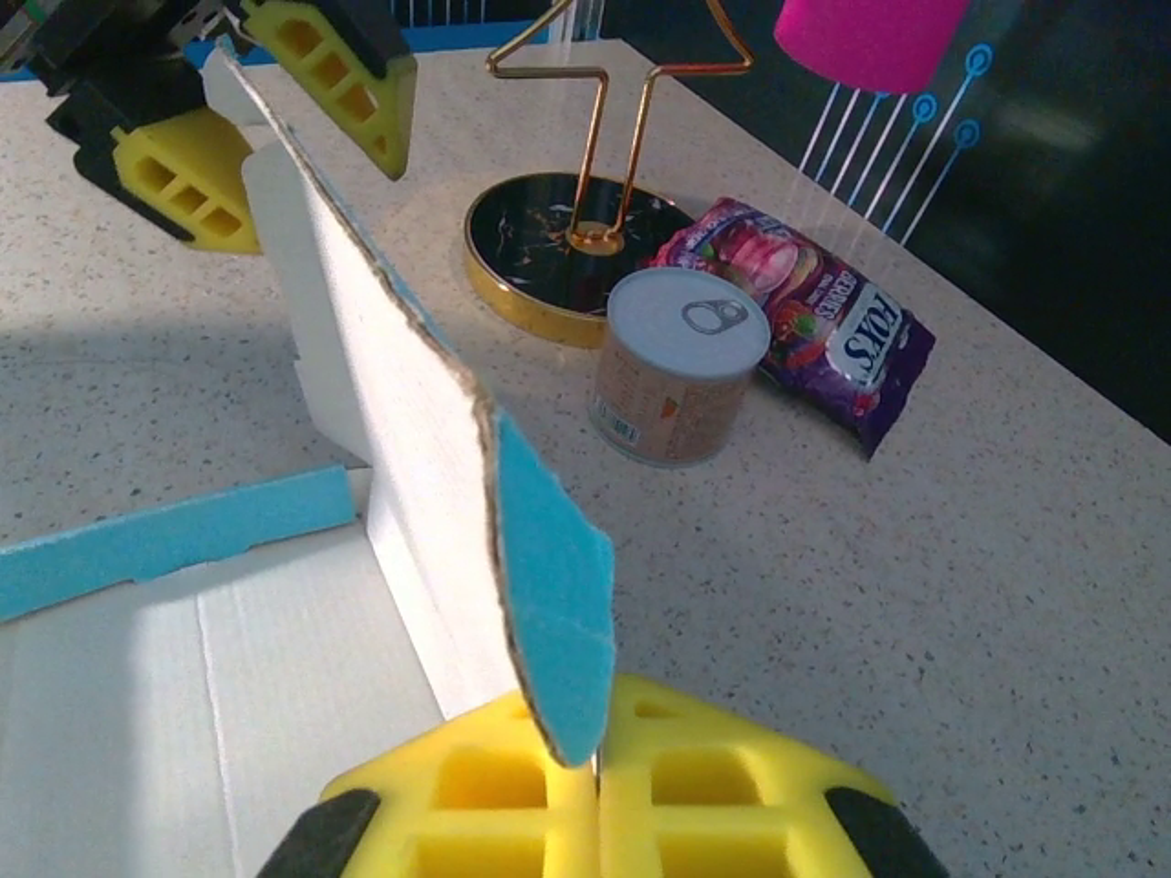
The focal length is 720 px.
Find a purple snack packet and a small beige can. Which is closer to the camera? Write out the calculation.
Purple snack packet: at (851, 352), depth ≈ 37.8 cm
Small beige can: at (688, 337), depth ≈ 32.0 cm
Compare the depths: 32.0 < 37.8
Closer to the camera: small beige can
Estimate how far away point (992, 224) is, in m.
0.475
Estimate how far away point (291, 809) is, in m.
0.226
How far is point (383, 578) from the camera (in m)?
0.281
